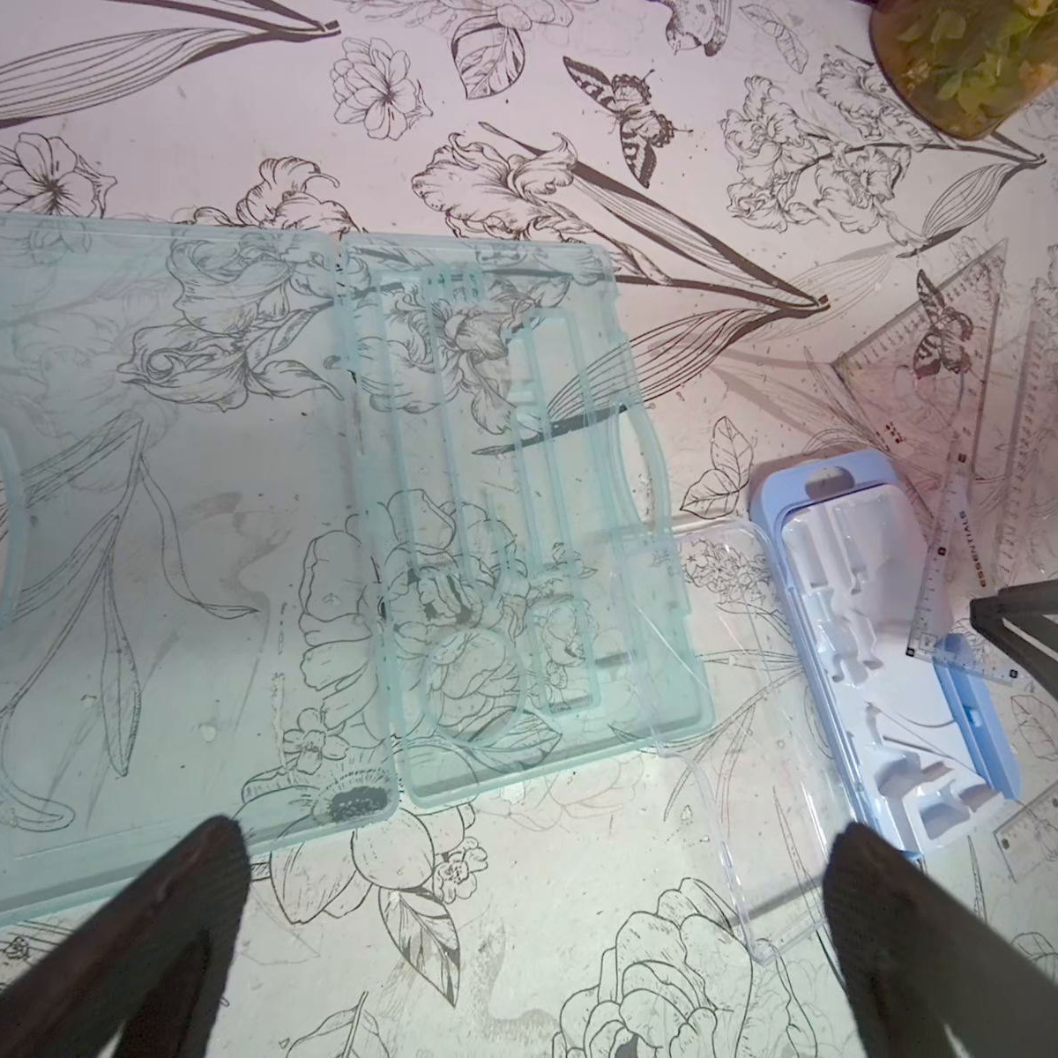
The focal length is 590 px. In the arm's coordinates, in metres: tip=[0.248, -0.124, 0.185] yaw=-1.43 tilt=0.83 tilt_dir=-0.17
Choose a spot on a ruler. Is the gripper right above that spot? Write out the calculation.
Ruler: pixel (1034, 835)
Going straight down, the gripper lands at: (414, 773)
Gap right in the image: about 0.351 m
Gap up in the image: about -0.042 m
Image right, in the arm's axes = (cos(yaw), sin(yaw)) = (cos(-1.43), sin(-1.43)) = (0.140, -0.990)
Image up, in the arm's axes = (-sin(yaw), cos(yaw)) = (0.990, 0.140)
Move = gap right * image right + gap up * image up = 0.351 * (0.140, -0.990) + (-0.042) * (0.990, 0.140) = (0.008, -0.353) m
New position = tip + move = (0.248, -0.124) + (0.008, -0.353) = (0.256, -0.477) m
Length of the move = sqrt(0.008^2 + (-0.353)^2) = 0.353 m
Lined up (within 0.02 m)? 0.353 >= 0.02, so no
